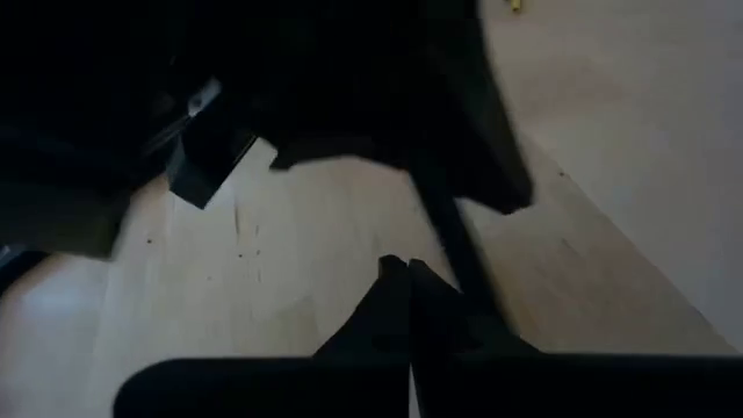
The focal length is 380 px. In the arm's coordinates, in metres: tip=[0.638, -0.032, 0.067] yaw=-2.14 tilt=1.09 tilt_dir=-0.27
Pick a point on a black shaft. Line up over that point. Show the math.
Black shaft: pixel (456, 237)
Where the gripper would land: (466, 332)
Offset right in the image ≈ 0.017 m (as if seen from straight overhead; perspective puts the point's pixel left of the landing spot)
Offset up in the image ≈ 0.007 m
Image right, in the arm's axes = (cos(yaw), sin(yaw)) = (cos(-2.14), sin(-2.14)) = (-0.539, -0.842)
Image up, in the arm's axes = (-sin(yaw), cos(yaw)) = (0.842, -0.539)
Move = offset right · image right + offset up · image up = 0.017 · (-0.539, -0.842) + 0.007 · (0.842, -0.539) = (-0.003, -0.018) m
Target = tip + move = (0.638, -0.032) + (-0.003, -0.018) = (0.635, -0.050) m
Length of the move = √((-0.003)² + (-0.018)²) = 0.018 m
Lined up before moving (within 0.02 m)? 0.018 < 0.02, so yes
